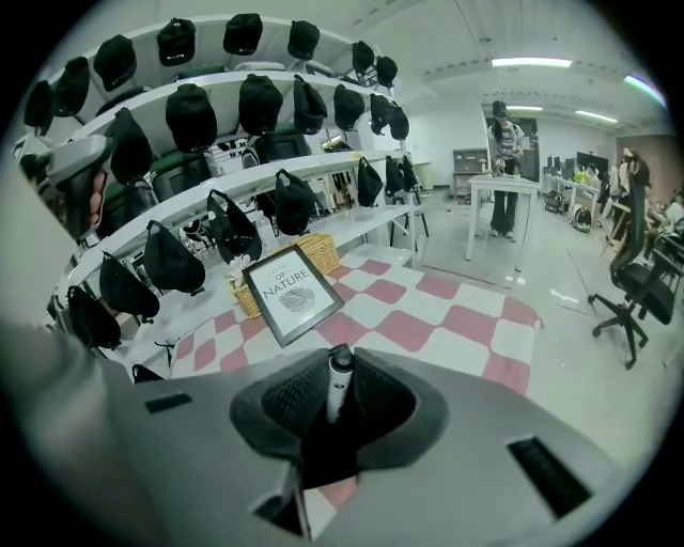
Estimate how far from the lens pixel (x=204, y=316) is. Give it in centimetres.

47 centimetres, roughly.

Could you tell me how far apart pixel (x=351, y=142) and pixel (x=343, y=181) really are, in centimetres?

About 38 centimetres, straight-line.

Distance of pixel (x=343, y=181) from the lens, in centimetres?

Close to 151 centimetres.

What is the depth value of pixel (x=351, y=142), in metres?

1.27 metres.

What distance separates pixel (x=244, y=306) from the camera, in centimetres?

Around 35 centimetres.

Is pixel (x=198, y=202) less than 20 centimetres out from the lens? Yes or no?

No

